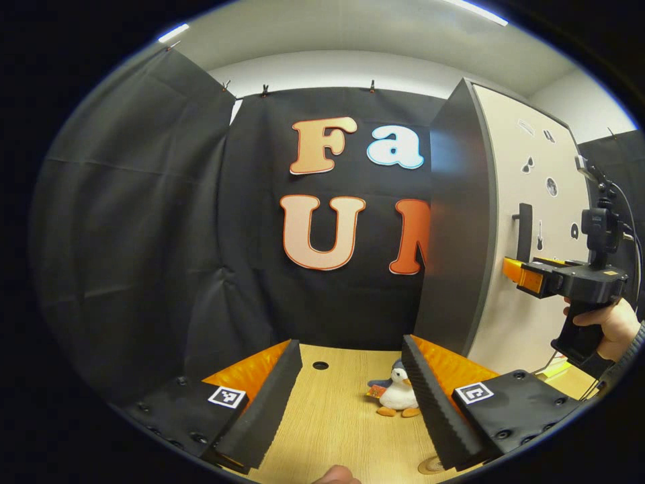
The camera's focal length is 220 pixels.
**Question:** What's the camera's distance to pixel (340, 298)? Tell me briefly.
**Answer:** About 31.7 inches from the camera.

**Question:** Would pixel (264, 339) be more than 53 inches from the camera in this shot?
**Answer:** No

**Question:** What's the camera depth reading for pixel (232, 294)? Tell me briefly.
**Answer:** Approximately 32.6 inches.

